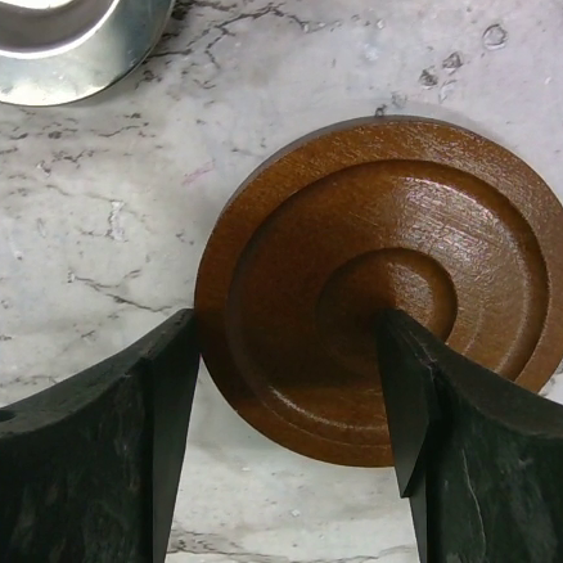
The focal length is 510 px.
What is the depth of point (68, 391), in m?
0.087
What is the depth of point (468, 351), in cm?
15.2
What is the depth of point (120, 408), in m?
0.084
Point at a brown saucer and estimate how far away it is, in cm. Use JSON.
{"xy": [414, 215], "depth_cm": 13.6}
